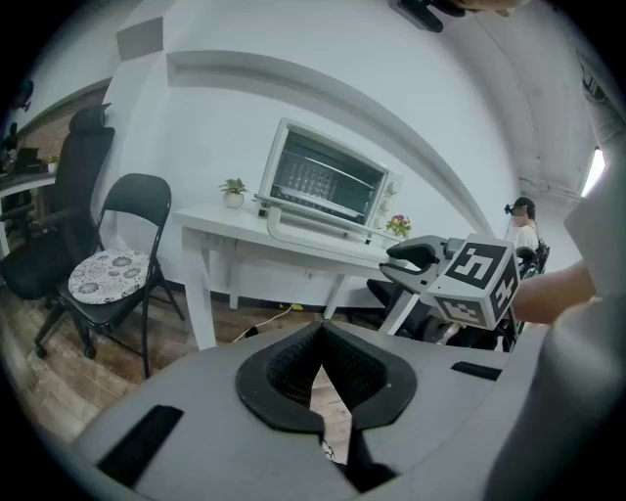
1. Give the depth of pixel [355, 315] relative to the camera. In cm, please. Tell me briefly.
Roughly 122 cm from the viewpoint.
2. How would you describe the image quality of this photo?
It is a wide fisheye view with dark corners, fairly even indoor lighting and slightly soft detail.
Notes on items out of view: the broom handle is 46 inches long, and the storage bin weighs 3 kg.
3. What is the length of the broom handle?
46 inches
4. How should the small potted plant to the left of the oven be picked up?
Grip it gently around the white pot, keep it upright and avoid squeezing the leaves.
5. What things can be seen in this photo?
There is a toaster oven, potted plants, a white table, chairs, a gripper, a cube with black and white markers, and people.
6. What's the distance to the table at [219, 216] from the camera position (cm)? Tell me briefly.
It's about 28 cm away.
